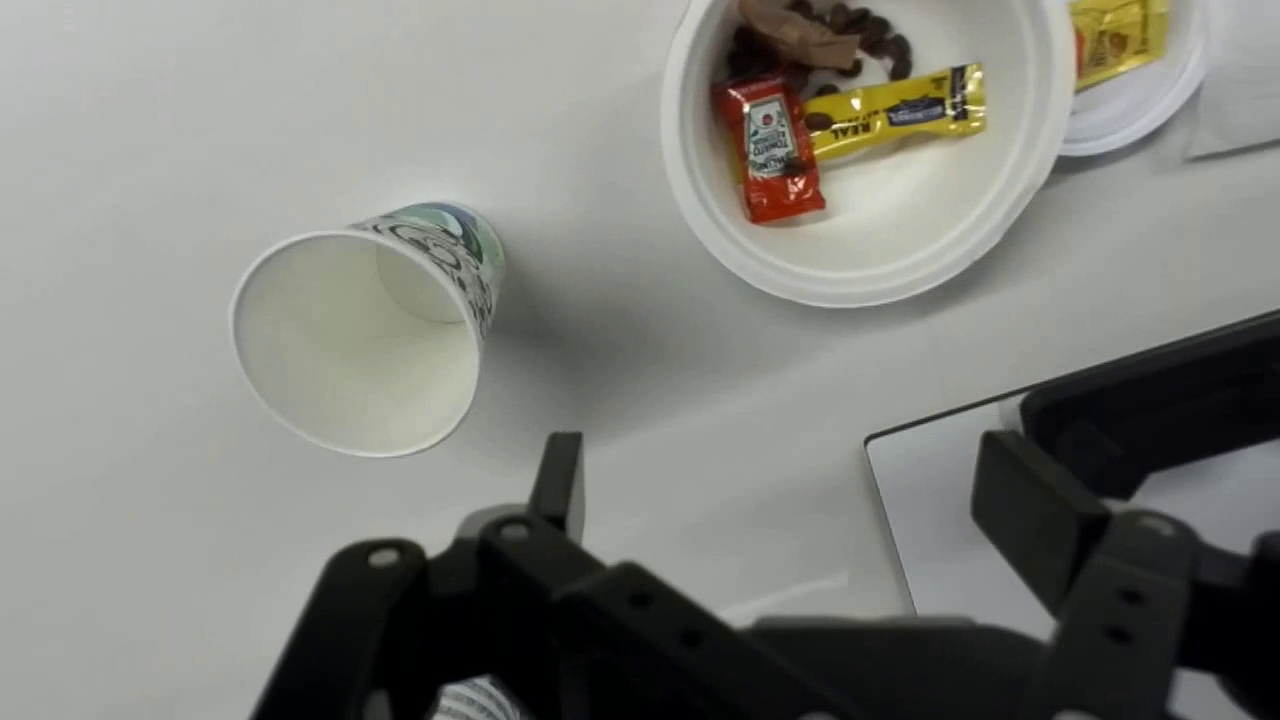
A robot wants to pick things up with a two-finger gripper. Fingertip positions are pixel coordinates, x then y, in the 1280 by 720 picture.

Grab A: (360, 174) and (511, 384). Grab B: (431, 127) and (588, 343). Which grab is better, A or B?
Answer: A

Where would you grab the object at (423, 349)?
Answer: [[257, 242], [468, 432]]

